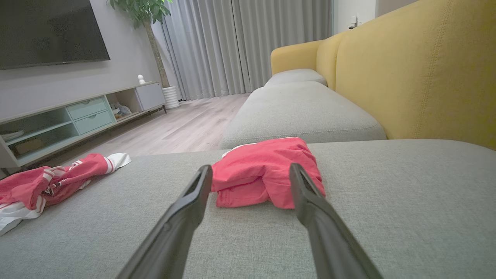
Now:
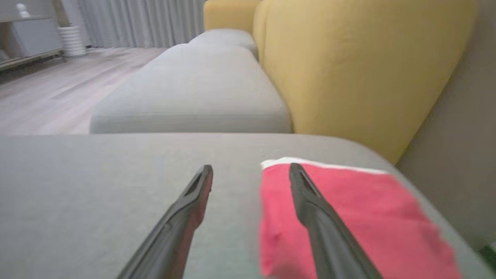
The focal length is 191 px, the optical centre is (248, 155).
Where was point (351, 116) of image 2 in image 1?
[455, 120]
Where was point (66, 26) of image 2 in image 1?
[167, 87]
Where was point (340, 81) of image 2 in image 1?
[439, 90]
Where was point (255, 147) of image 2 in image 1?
[375, 146]
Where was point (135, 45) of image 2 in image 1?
[213, 95]
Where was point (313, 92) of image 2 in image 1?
[411, 103]
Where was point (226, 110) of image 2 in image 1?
[327, 128]
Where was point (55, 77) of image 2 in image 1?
[162, 124]
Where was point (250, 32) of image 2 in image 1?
[315, 69]
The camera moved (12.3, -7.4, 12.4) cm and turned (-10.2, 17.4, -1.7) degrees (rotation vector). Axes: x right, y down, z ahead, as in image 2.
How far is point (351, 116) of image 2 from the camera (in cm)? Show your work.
Same point in image 1: (455, 120)
Lens distortion: too large to triangulate
Depth by eye ≈ 44.2 cm
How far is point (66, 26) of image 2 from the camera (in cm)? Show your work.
Same point in image 1: (167, 87)
Lens distortion: too large to triangulate
Depth by eye ≈ 227.6 cm
